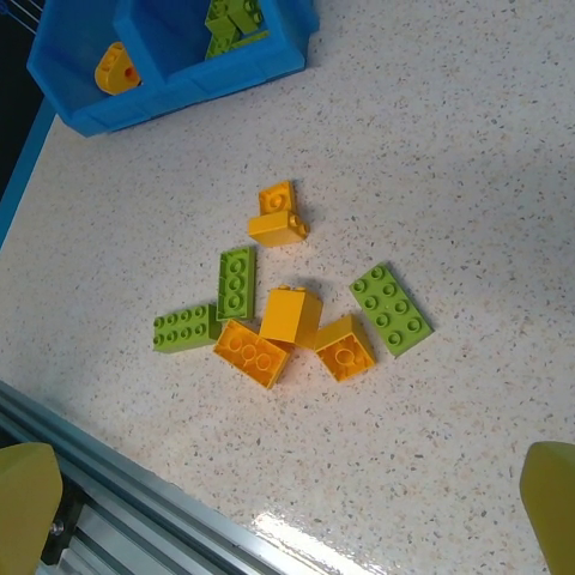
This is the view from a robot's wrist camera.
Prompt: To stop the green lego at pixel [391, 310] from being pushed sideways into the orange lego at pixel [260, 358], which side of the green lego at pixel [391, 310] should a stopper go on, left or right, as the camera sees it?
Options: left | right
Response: left

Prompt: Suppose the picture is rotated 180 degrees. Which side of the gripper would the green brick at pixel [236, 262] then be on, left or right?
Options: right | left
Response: right

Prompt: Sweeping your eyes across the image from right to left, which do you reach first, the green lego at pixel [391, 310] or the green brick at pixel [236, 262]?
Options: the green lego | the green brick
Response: the green lego

